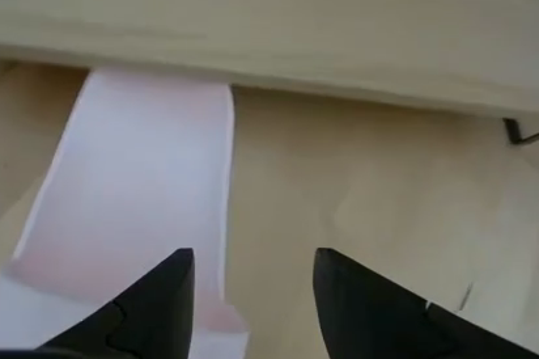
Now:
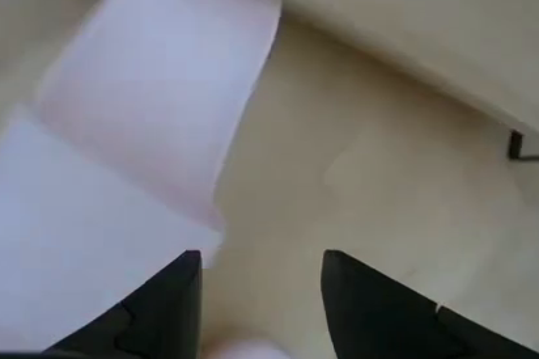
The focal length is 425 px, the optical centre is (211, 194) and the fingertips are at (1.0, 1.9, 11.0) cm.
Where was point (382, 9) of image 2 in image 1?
[324, 56]
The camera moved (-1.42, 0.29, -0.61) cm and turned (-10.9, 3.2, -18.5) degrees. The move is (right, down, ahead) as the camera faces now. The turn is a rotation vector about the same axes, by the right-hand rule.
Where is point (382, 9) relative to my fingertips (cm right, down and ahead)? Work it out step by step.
In image 1: (324, 56)
Lens distortion: small
With the camera's turn undone = (324, 56) rotated by (10.9, -3.2, 18.5) degrees = (360, 8)
Parallax in x = 360 - 382 = -22 px
Pixels from centre = 360 - 211 = 149 px
Depth = (focal length × move right - pixels from centre × move ahead) / parallax = (425 × (-1.42) - 149 × (-0.61)) / (-22) = (-603.5 - (-90.89)) / (-22) = -512.61 / (-22) = 23.3 cm
Right of the camera = (x - centre x) × depth / focal length = (382 - 211) × 23.3 / 425 = 9.4 cm
Down from the camera = (y - centre y) × depth / focal length = (9 - 194) × 23.3 / 425 = -10.1 cm
Offset = (right, down, depth) - fingertips = (9.4, -10.1, 23.3) - (1.0, 1.9, 11.0) = (8.4, -12.0, 12.3) cm
If I closed now, would that point be between the fingertips? no
